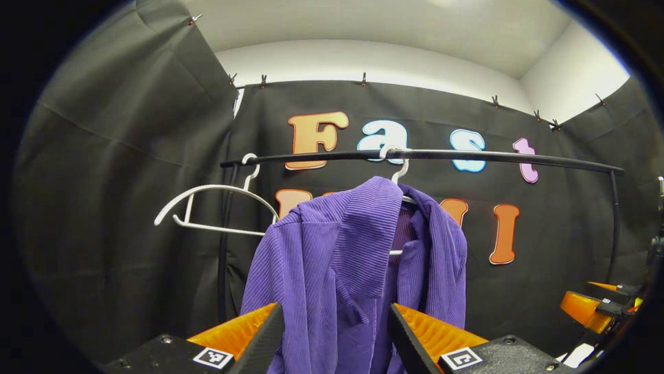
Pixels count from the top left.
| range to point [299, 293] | 21.5cm. |
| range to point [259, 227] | 95.0cm. |
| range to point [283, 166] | 95.3cm. |
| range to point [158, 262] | 49.4cm. |
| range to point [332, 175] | 91.9cm. |
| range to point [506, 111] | 87.0cm. |
